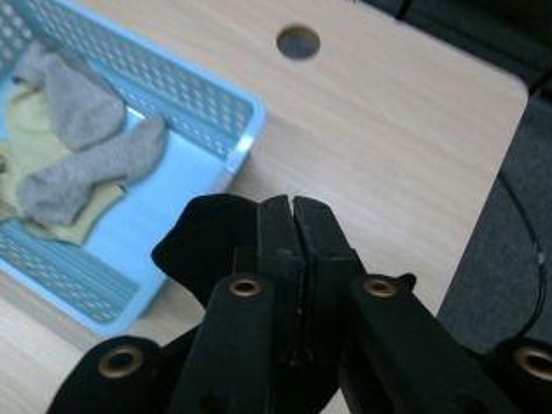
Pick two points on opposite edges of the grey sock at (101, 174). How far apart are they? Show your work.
True span ≈ 13.8 cm
Opposite edges: (26, 211), (165, 143)
Span in the image = √((165 - 26)² + (211 - 143)²) = 155 px
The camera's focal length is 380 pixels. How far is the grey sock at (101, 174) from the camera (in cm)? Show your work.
Depth = focal length · true span / span in the image = 380 · 13.8 / 155 = 33.8 cm
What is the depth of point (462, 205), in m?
0.374
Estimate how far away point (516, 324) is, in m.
0.980
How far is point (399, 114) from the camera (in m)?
0.402
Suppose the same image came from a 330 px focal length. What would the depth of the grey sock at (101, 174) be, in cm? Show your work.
Depth = focal length · true span / span in the image = 330 · 13.8 / 155 = 29.4 cm
